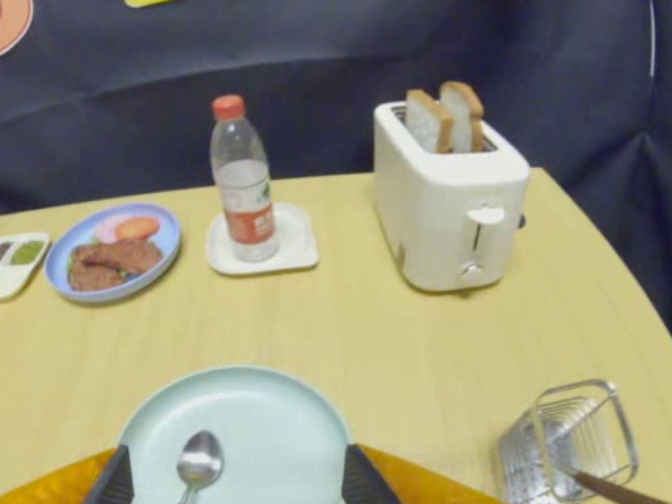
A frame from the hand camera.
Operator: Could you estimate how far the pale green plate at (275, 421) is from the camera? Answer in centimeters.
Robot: 34.9 centimeters
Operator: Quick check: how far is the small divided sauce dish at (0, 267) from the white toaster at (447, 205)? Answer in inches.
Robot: 24.7 inches
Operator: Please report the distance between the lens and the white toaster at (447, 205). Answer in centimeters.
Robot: 40.1 centimeters
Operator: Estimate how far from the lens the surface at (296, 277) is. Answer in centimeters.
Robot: 52.1 centimeters
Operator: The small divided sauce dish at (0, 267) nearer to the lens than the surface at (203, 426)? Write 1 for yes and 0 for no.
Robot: 0
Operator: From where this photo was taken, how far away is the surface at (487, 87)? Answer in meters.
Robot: 0.734 meters
